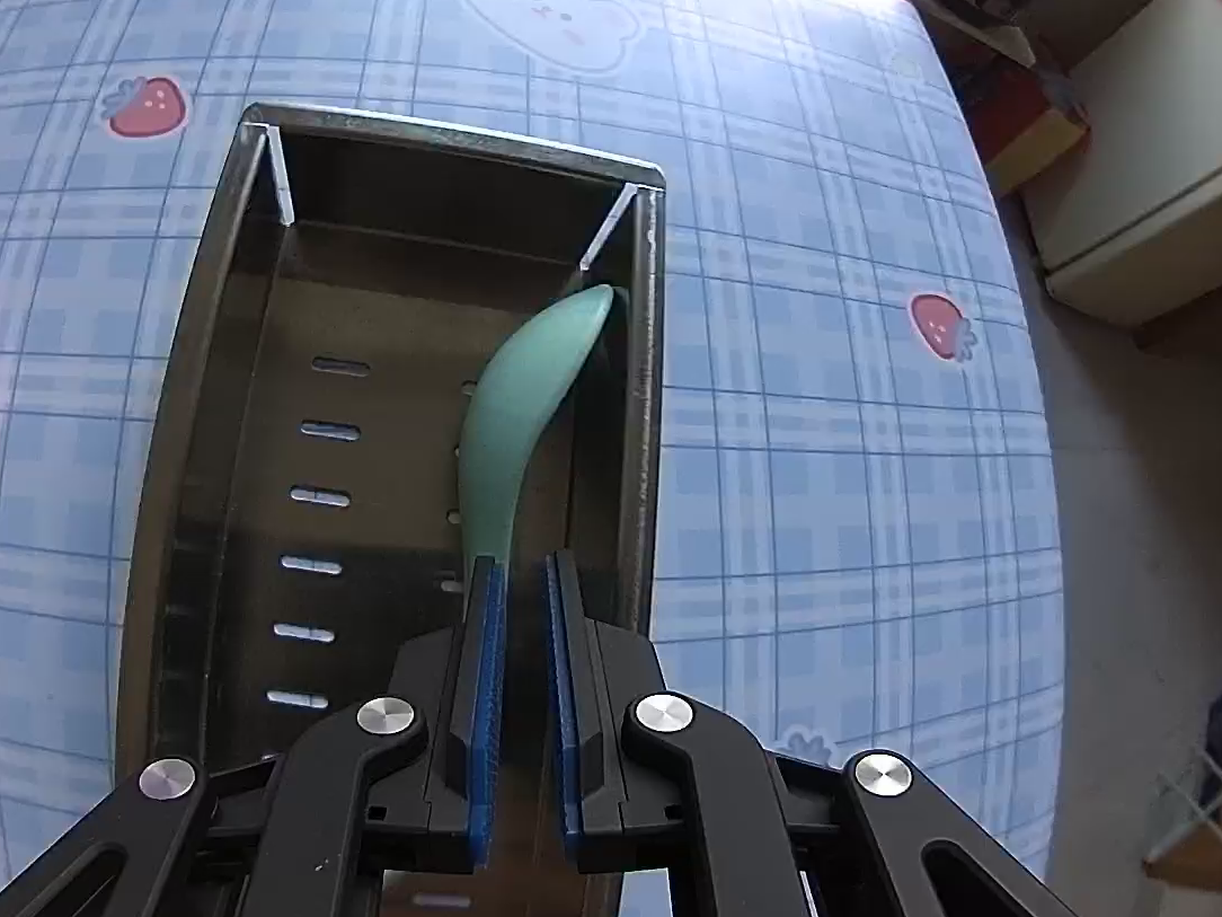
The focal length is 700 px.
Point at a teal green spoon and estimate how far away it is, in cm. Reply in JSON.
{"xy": [521, 386], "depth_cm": 14.2}
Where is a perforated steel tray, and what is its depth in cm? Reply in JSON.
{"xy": [371, 254], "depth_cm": 17.2}
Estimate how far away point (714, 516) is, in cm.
17.7
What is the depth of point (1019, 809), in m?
0.17
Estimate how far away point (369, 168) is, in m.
0.15
